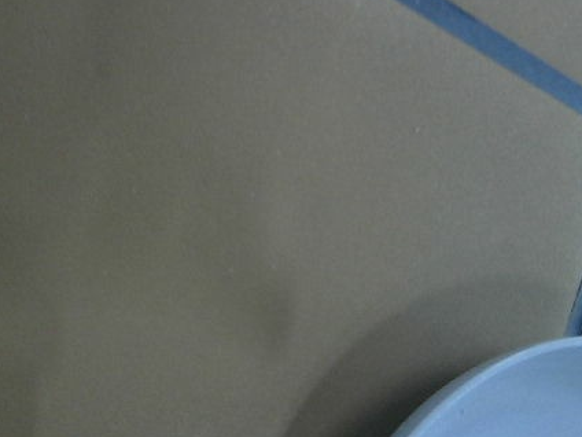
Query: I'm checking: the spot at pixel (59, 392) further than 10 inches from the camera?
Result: Nope.
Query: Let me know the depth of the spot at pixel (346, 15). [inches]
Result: 8.0 inches from the camera.
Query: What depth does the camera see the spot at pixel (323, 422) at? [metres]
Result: The depth is 0.207 metres.
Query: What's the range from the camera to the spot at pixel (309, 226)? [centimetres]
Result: 20.1 centimetres from the camera.
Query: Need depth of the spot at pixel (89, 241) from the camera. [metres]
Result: About 0.174 metres.
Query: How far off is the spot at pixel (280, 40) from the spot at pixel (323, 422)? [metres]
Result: Just about 0.121 metres.
